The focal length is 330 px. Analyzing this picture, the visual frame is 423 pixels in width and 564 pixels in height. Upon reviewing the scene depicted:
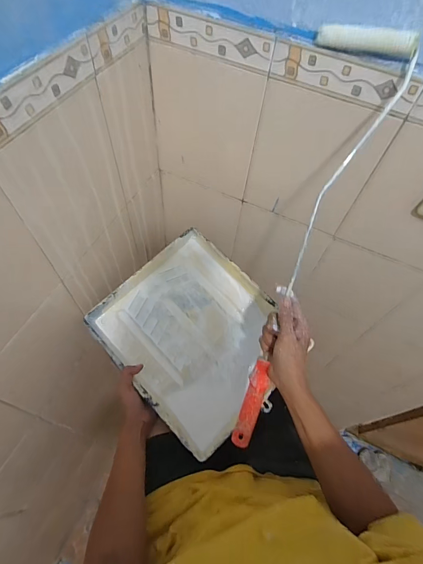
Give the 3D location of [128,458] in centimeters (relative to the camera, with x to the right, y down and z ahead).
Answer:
(-12.9, 27.6, 51.0)

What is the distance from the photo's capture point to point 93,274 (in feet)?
2.080

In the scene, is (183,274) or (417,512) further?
(417,512)

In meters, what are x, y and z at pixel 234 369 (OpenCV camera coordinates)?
(0.046, 0.175, 0.650)

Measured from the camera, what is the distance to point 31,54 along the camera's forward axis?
353 mm

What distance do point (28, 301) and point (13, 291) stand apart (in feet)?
0.131

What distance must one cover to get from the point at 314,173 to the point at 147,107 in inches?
12.43

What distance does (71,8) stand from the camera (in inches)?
14.57

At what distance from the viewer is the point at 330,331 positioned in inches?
42.13

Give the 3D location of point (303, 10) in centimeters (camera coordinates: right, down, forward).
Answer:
(11.5, -34.2, 41.1)

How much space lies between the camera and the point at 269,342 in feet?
1.554

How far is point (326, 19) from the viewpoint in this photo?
408 mm

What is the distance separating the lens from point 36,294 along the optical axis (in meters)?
0.507

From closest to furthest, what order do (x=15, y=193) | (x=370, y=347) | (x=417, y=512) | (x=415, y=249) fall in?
(x=15, y=193) → (x=415, y=249) → (x=370, y=347) → (x=417, y=512)

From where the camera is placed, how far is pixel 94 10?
15.67 inches

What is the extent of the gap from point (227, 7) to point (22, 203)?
37.8cm

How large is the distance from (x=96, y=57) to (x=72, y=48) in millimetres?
46

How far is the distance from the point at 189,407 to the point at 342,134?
0.533 m

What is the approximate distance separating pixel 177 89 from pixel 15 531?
1.054 meters

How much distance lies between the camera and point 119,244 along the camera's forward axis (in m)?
0.684

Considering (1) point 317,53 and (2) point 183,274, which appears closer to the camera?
(1) point 317,53

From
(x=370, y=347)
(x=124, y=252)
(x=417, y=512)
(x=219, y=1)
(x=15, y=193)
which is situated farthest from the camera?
(x=417, y=512)

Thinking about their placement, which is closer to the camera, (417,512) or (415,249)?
(415,249)
